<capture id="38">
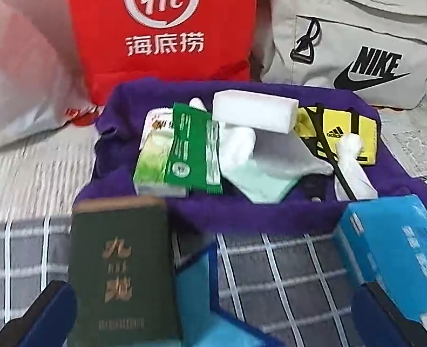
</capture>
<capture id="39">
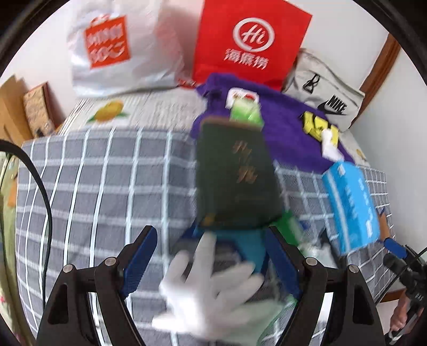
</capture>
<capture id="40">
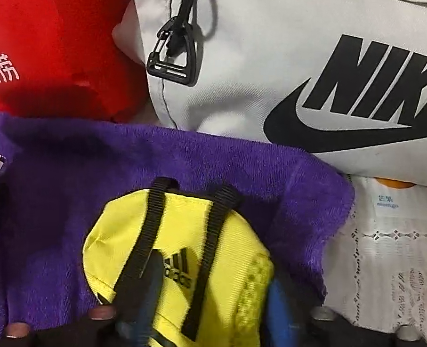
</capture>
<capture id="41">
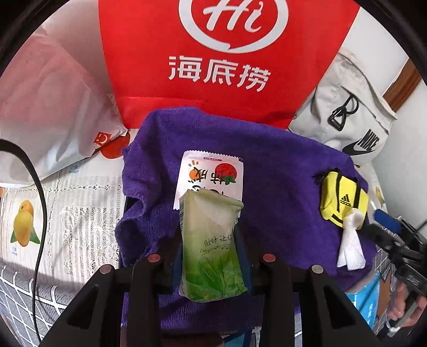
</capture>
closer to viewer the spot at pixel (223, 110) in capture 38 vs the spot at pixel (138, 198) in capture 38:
The spot at pixel (138, 198) in capture 38
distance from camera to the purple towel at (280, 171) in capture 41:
198 millimetres
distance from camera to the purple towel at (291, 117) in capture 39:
335 millimetres
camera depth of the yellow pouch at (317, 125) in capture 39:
320 millimetres
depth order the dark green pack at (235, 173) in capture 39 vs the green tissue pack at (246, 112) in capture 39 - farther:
The green tissue pack
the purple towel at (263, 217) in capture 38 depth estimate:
296 millimetres
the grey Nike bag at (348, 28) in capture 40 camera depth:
114 millimetres
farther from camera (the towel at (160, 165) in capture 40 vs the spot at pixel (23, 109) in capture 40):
The spot at pixel (23, 109) in capture 40
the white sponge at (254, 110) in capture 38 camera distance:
324 millimetres
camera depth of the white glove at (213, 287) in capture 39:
128 millimetres
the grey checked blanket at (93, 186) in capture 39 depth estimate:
171 millimetres
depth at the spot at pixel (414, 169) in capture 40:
156 millimetres
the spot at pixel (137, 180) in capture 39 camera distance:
186 millimetres
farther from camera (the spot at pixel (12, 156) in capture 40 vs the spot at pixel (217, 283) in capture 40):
The spot at pixel (12, 156) in capture 40
